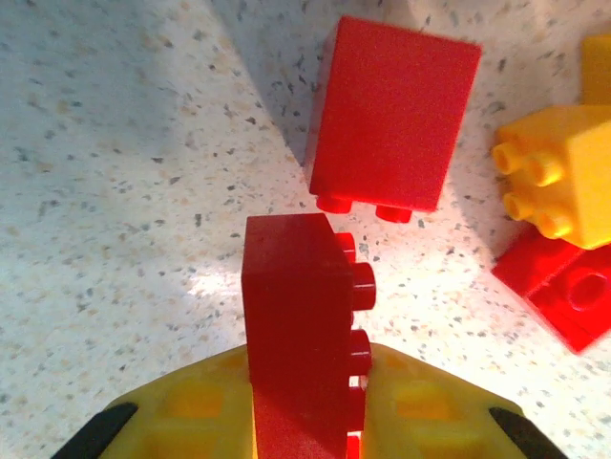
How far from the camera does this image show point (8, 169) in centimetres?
11.1

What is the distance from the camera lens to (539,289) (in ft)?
0.361

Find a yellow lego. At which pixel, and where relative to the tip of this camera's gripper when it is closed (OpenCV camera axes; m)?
(563, 172), offset (0.063, -0.048, -0.001)

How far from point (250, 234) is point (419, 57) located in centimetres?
5.3

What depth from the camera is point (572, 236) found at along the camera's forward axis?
9.9 cm

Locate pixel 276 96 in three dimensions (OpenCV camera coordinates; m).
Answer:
(-0.009, -0.039, 0.109)

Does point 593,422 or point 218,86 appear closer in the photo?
point 218,86

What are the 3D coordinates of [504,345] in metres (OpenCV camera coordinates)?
(0.077, 0.045, 0.143)

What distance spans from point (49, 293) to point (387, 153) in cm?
11.9

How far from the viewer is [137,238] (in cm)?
12.0

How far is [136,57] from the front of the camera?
10.3 centimetres

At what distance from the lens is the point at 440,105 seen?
3.23 inches

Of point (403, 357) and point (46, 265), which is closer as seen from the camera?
point (403, 357)

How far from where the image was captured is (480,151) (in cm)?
11.8

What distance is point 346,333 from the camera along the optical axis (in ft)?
0.238

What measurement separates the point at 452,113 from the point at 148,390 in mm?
84

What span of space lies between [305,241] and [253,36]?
6.3cm

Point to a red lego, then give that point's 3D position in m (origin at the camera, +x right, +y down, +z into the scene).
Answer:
[296,316], at (-0.002, 0.016, 0.069)

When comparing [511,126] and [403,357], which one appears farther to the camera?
[511,126]
